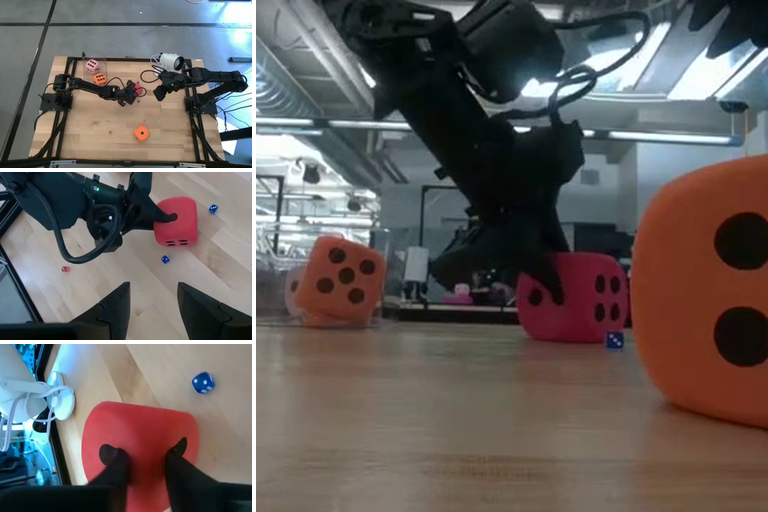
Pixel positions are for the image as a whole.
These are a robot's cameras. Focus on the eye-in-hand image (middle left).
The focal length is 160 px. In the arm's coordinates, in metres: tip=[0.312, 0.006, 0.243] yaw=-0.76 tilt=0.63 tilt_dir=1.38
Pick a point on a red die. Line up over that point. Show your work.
Red die: pixel (176, 221)
Going straight down, the gripper lands at: (189, 288)
Offset right in the picture ≈ -0.010 m
Offset up in the picture ≈ 0.118 m
Picture right, in the arm's axes = (cos(yaw), sin(yaw)) = (cos(-0.76), sin(-0.76)) = (0.725, -0.689)
Picture up, in the arm's axes = (-sin(yaw), cos(yaw)) = (0.689, 0.725)
Move = offset right * picture right + offset up * picture up = -0.010 * (0.725, -0.689) + 0.118 * (0.689, 0.725) = (0.074, 0.092) m
New position = tip + move = (0.312, 0.006) + (0.074, 0.092) = (0.386, 0.098) m
Length of the move = sqrt(0.074^2 + 0.092^2) = 0.118 m
Lined up already (within 0.02 m)? 0.118 >= 0.02, so no
